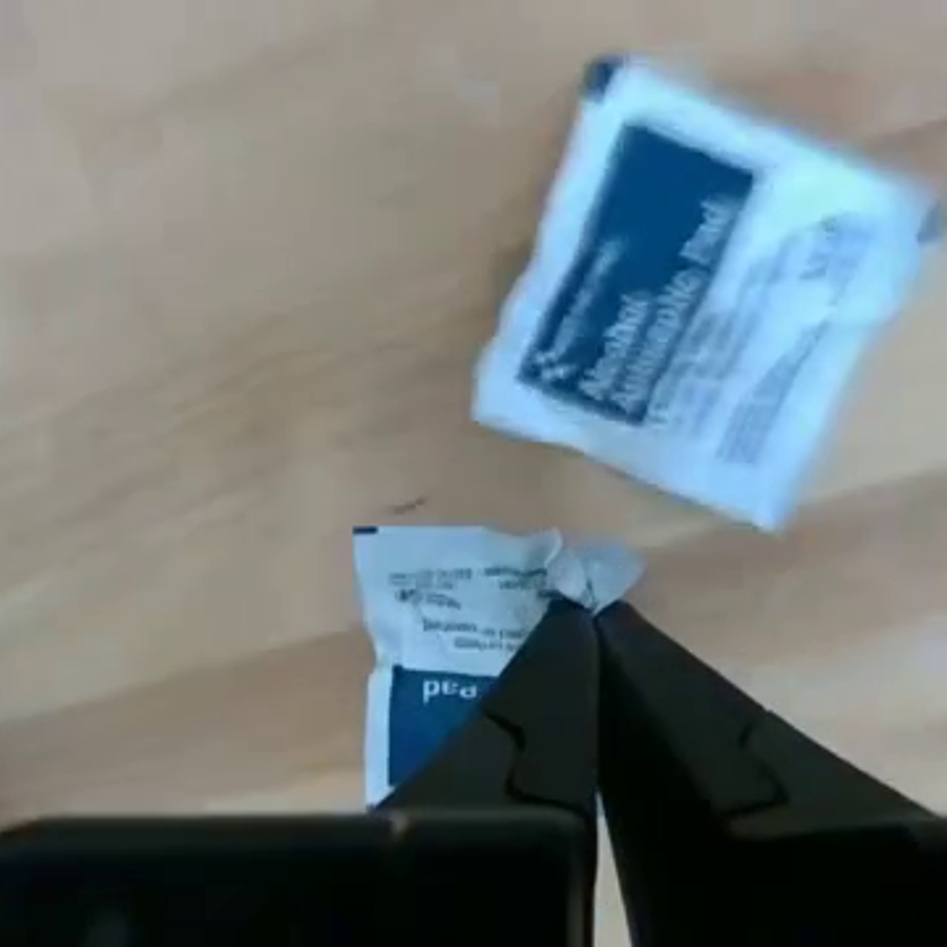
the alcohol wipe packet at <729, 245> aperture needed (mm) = 47
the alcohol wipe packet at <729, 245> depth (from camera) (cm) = 10.8
